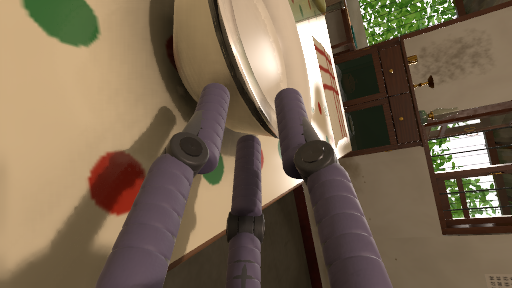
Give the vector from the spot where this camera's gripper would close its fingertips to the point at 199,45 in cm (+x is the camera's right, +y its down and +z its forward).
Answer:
(-2.7, -4.4, 0.9)

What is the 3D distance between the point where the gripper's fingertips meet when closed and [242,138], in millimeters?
18

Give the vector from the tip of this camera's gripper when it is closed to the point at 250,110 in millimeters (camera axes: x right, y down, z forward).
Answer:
(0, -10, 15)

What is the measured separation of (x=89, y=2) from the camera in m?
0.13

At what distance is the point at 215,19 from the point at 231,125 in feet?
0.22

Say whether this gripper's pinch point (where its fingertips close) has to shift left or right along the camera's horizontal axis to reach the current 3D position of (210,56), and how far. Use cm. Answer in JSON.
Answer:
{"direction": "left", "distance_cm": 2.1}

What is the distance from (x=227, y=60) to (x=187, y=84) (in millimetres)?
51

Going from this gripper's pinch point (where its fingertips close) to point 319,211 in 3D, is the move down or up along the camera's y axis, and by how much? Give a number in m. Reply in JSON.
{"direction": "down", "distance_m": 0.027}

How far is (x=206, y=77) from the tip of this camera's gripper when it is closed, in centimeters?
4.1

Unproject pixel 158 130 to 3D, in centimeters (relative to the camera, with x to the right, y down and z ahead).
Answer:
(-5.7, -0.8, 15.5)

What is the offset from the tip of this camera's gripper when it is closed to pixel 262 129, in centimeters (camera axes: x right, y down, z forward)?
(0.7, -0.1, 3.3)

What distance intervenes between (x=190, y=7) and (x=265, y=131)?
79mm

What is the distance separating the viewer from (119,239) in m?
0.06

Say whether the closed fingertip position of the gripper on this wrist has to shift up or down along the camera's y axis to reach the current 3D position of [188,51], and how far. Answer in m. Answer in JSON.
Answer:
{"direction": "up", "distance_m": 0.043}

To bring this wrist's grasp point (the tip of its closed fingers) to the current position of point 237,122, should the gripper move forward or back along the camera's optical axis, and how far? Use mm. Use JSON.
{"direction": "forward", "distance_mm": 35}

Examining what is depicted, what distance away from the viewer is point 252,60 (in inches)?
6.67

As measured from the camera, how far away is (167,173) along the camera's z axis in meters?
0.08

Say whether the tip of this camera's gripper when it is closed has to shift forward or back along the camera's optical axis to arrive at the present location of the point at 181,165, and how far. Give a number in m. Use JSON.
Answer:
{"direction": "back", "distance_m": 0.049}

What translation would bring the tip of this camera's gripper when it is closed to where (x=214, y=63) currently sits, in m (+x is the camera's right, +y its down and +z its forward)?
(-0.019, -0.034, 0.007)

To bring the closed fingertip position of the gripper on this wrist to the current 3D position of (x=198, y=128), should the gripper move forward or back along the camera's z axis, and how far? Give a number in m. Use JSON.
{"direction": "back", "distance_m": 0.031}
